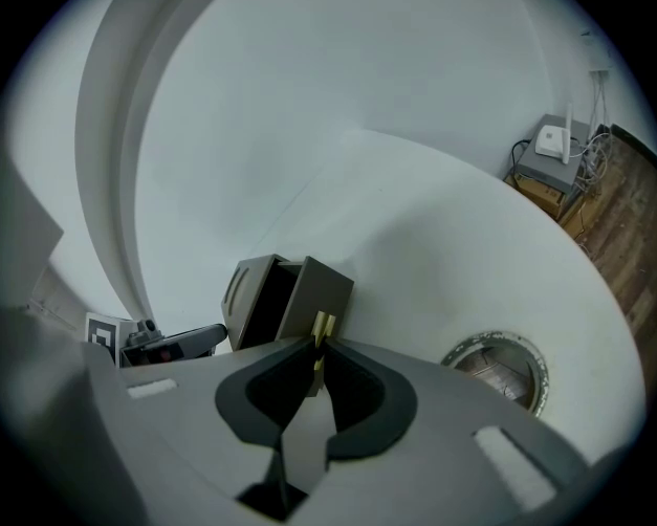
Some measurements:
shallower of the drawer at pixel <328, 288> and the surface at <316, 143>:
The drawer at pixel <328, 288>
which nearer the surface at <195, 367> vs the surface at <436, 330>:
The surface at <195, 367>
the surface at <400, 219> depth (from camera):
0.158 m
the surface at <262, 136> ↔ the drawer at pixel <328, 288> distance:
0.448 m
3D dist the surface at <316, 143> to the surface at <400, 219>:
0.364 m
